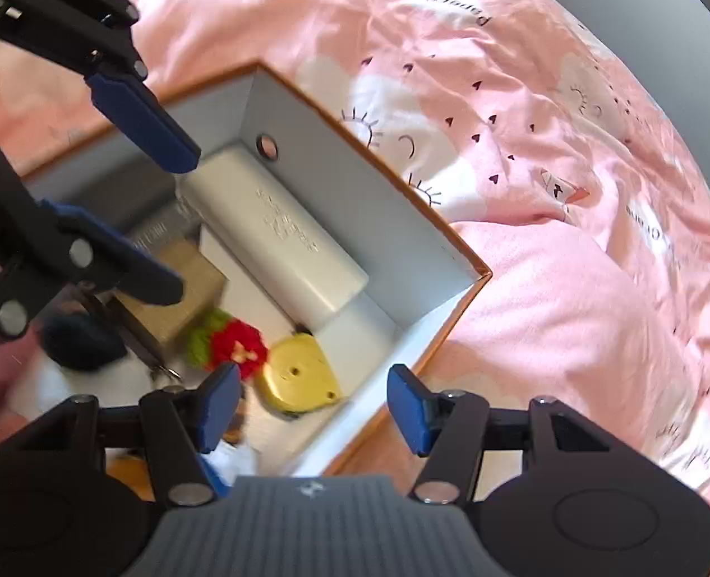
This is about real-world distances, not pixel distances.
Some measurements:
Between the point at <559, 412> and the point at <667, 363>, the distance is 459 mm.
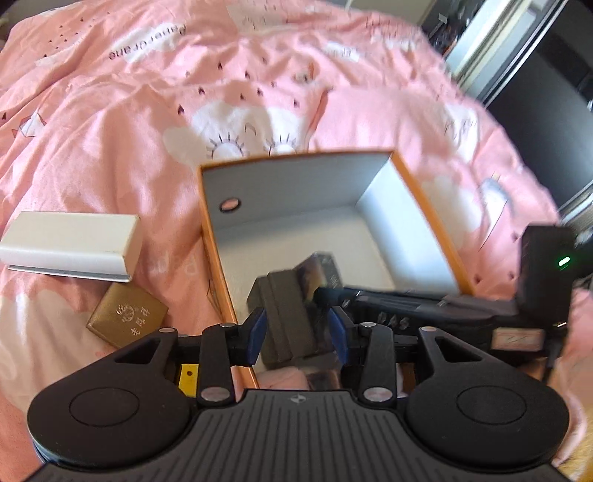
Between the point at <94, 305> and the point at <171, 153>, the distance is 192 mm.
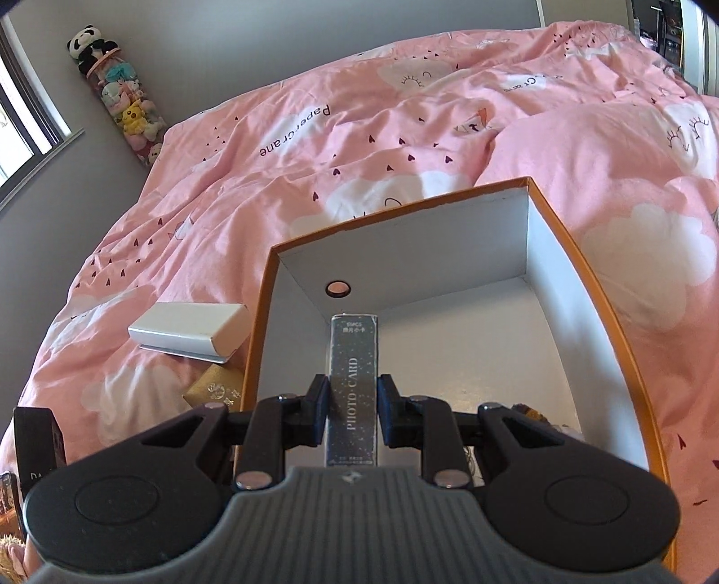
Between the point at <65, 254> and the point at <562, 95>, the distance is 1917 mm.
